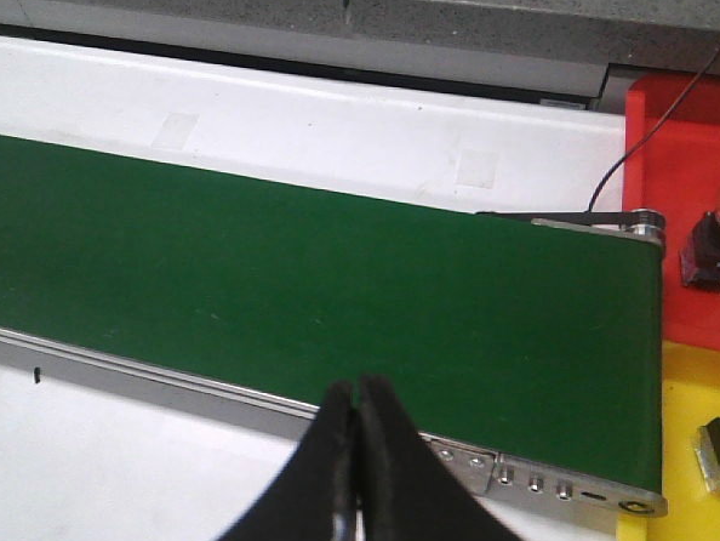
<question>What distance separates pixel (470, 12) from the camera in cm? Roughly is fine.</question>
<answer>47 centimetres</answer>
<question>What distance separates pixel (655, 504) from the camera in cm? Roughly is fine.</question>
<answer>28 centimetres</answer>
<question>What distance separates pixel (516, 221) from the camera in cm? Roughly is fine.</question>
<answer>37 centimetres</answer>
